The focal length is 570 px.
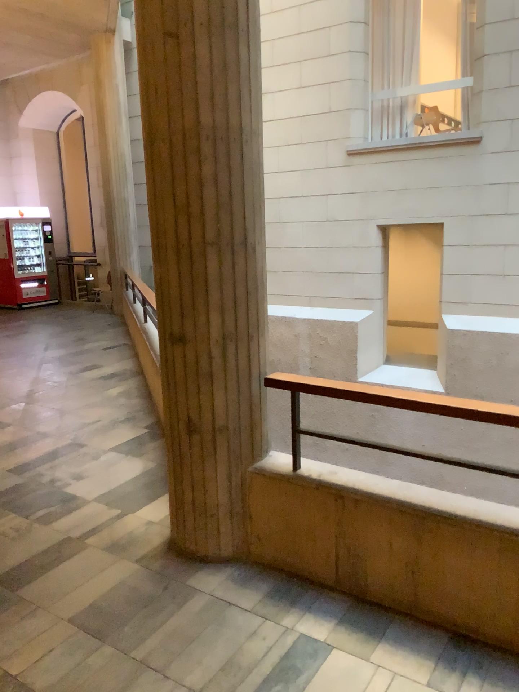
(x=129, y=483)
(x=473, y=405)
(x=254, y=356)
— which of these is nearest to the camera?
(x=473, y=405)

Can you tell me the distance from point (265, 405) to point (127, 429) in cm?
209

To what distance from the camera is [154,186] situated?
98.5 inches

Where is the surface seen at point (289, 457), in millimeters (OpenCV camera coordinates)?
(148, 568, 2752)

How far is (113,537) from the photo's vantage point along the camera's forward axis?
119 inches

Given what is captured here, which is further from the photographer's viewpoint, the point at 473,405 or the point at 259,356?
the point at 259,356

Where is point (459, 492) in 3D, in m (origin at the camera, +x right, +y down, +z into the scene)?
(0.83, 0.63, 2.36)

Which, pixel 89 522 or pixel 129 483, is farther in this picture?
pixel 129 483

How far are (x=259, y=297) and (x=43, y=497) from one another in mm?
1944

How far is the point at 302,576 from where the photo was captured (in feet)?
8.65

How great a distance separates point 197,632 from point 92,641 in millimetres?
417

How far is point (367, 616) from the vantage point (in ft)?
7.77

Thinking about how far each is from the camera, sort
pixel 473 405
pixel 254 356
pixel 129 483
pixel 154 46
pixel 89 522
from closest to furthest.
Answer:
pixel 473 405 < pixel 154 46 < pixel 254 356 < pixel 89 522 < pixel 129 483

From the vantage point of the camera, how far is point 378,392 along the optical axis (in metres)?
2.37

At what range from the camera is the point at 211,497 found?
9.00 feet

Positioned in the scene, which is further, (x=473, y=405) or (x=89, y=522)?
(x=89, y=522)

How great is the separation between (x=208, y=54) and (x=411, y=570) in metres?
2.27

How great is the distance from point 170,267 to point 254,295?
1.32 feet

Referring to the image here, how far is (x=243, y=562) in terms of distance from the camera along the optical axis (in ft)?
9.10

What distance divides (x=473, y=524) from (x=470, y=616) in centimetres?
39

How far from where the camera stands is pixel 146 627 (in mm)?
2342

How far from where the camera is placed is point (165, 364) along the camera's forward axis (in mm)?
2598

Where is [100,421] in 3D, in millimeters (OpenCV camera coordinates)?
(-1315, 692, 4762)
